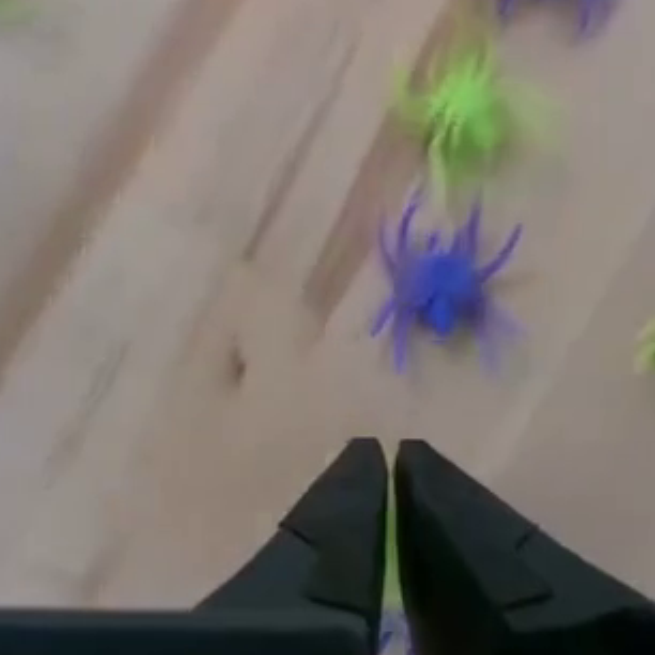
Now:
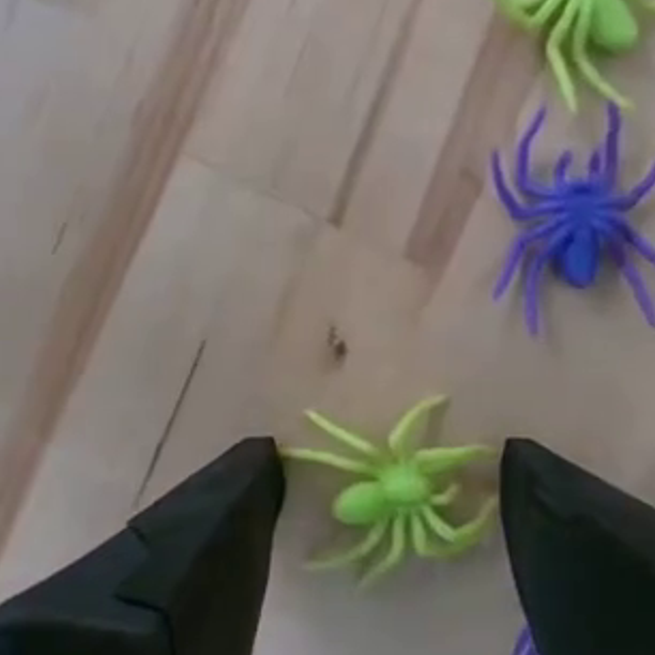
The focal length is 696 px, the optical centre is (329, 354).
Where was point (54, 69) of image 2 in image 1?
[23, 104]
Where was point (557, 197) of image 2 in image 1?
[427, 264]
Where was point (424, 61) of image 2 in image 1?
[333, 142]
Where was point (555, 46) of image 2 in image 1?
[435, 145]
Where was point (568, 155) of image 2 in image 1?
[437, 232]
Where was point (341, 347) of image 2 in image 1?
[242, 366]
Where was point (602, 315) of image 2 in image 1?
[456, 363]
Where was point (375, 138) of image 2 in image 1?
[287, 197]
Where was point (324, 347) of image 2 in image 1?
[227, 364]
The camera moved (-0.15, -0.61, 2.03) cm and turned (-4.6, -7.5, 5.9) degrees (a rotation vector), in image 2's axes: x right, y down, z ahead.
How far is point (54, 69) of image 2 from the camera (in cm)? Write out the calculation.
Match in image 1: (23, 104)
Lens distortion: small
Without the rotation = (23, 104) rotated by (4.6, 7.5, -5.9) degrees = (93, 81)
Parallax in x = 93 - 54 = 39 px
Pixels from centre = 93 - 329 = -236 px
Depth = (focal length × move right - pixels from centre × move ahead) / parallax = (696 × (-0.15) - (-236) × 2.03) / 39 = (-104.4 - (-479.08)) / 39 = 374.68 / 39 = 9.6 cm
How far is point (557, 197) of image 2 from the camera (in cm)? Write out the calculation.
Match in image 1: (427, 264)
Lens distortion: small
Without the rotation = (427, 264) rotated by (4.6, 7.5, -5.9) degrees = (511, 188)
Parallax in x = 511 - 557 = -46 px
Pixels from centre = 511 - 329 = 182 px
Depth = (focal length × move right - pixels from centre × move ahead) / parallax = (696 × (-0.15) - 182 × 2.03) / (-46) = (-104.4 - 369.46) / (-46) = -473.86 / (-46) = 10.3 cm
